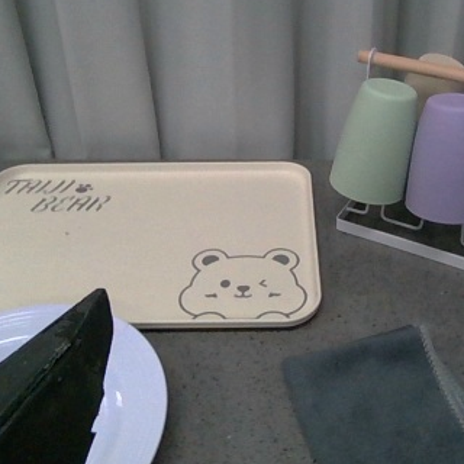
If you faced the camera, which of your ears, right or left, would be nearer to the grey cloth at pixel column 384, row 413?
Answer:
left
Rotating the image by a half turn, which half holds the plate at pixel column 138, row 400, right or left?
Answer:
right
